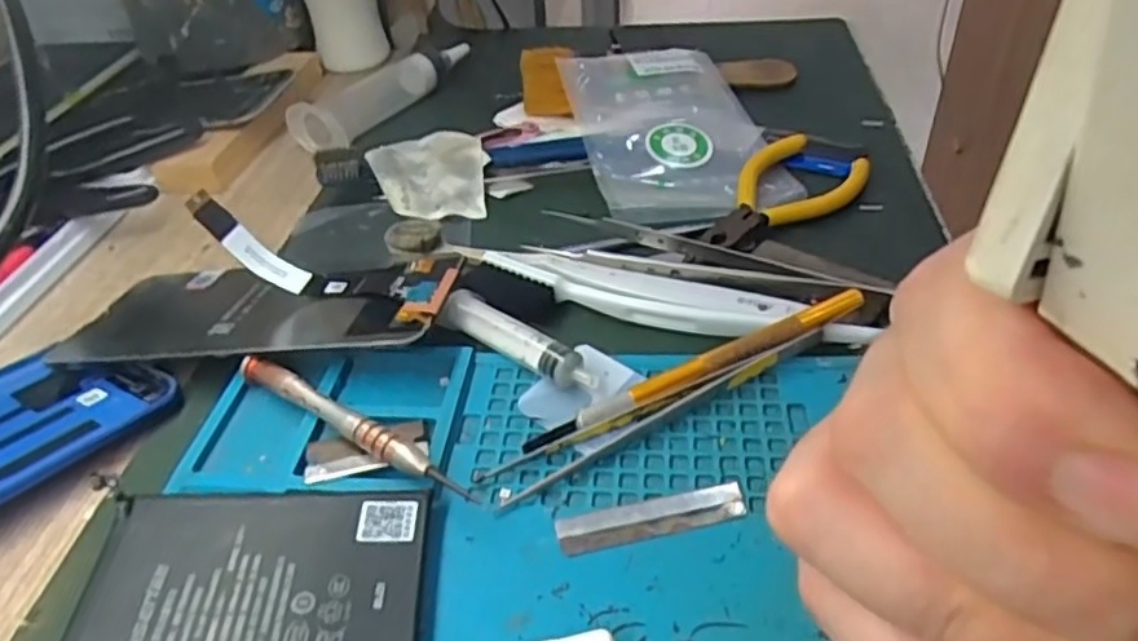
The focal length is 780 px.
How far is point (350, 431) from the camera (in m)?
0.26
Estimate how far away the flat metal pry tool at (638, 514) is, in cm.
23.6
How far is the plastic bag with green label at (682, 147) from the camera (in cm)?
42.3
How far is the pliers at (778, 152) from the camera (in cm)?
36.3
